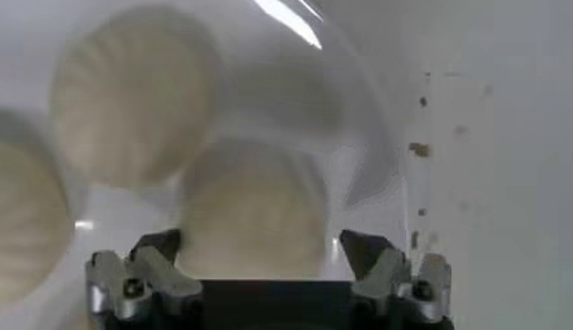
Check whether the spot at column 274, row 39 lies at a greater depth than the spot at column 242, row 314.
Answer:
Yes.
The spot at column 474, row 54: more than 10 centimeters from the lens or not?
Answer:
Yes.
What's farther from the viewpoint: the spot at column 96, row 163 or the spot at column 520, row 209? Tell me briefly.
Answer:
Looks like the spot at column 520, row 209.
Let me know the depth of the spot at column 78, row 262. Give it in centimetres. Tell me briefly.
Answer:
Looks like 24.4 centimeters.
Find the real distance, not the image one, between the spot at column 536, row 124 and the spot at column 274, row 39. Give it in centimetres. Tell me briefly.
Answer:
18.5 centimeters
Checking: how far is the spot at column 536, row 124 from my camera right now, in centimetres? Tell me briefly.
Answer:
Looks like 30.4 centimeters.
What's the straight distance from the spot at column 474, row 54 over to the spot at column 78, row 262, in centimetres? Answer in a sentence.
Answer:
That's roughly 27.3 centimeters.
